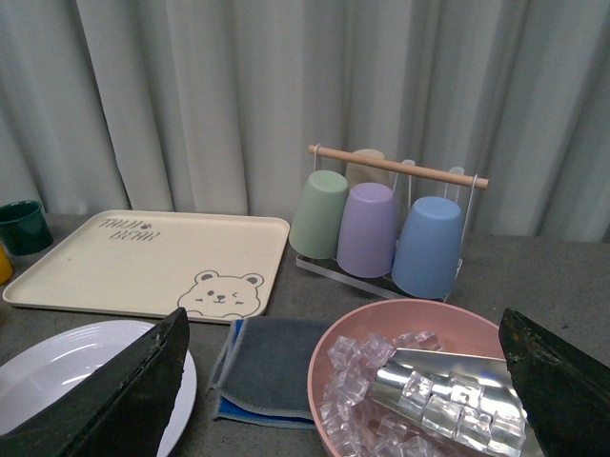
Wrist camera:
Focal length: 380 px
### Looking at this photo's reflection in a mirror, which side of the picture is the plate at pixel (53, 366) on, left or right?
right

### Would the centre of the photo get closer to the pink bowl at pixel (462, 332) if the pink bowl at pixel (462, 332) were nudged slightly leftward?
yes

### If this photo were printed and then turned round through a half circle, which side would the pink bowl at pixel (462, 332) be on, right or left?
left

